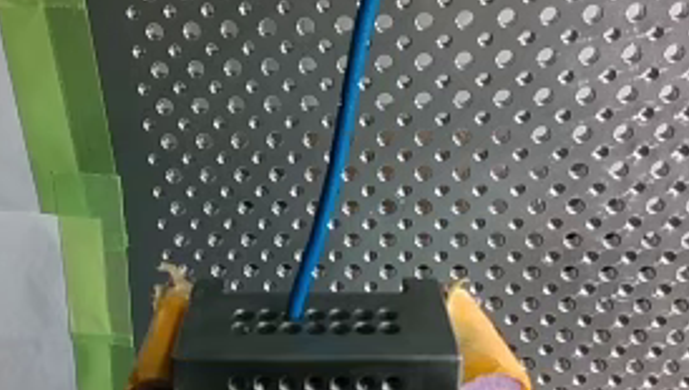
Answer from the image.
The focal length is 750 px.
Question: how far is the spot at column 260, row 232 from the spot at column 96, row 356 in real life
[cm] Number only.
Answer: 14

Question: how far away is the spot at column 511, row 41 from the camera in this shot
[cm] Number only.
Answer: 39

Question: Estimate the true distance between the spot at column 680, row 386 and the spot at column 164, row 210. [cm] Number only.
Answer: 32

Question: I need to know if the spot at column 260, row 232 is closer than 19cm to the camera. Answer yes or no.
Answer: no

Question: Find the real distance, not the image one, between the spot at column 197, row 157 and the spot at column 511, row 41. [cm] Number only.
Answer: 18

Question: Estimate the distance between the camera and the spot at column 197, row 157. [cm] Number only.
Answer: 42

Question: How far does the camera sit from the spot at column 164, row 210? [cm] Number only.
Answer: 43

